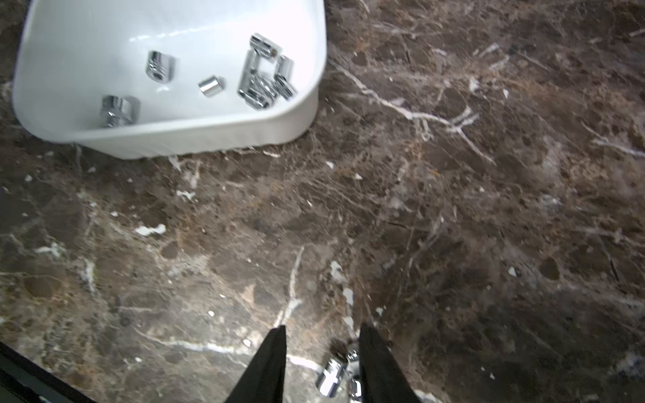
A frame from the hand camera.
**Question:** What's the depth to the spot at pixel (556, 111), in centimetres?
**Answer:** 21.5 centimetres

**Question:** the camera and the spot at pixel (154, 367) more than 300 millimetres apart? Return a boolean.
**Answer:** false

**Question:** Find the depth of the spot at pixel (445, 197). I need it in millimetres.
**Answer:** 206 millimetres

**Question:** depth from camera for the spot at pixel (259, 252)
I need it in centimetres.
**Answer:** 20.7 centimetres

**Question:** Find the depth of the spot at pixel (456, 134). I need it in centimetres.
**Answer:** 21.7 centimetres

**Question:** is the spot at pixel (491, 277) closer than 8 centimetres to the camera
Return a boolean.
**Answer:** false

